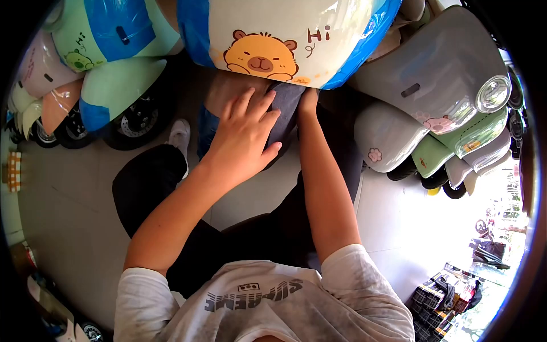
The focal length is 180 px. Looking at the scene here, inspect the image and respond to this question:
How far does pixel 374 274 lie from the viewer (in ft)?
0.653

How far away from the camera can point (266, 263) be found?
0.376 meters

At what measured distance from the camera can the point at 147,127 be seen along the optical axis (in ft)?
2.011

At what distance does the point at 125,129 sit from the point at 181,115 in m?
0.276

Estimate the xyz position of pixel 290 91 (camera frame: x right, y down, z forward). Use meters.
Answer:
(0.049, -0.165, 0.327)

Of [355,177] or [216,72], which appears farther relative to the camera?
[355,177]

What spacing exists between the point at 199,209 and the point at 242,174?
0.262 ft

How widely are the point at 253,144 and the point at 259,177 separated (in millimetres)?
742

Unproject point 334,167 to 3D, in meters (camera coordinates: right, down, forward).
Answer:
(0.137, -0.012, 0.335)

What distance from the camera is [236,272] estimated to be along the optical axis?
346mm

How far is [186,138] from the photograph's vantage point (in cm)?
72.4

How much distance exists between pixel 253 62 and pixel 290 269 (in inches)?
16.52

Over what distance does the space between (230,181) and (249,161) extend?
3.9cm

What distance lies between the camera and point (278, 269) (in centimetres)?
35.3

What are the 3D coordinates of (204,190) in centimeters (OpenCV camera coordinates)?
(-8.5, 2.4, 23.1)

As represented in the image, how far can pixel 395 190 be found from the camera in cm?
97.1

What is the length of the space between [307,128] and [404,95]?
29.1cm

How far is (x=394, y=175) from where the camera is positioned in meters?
0.805

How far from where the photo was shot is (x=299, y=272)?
346mm
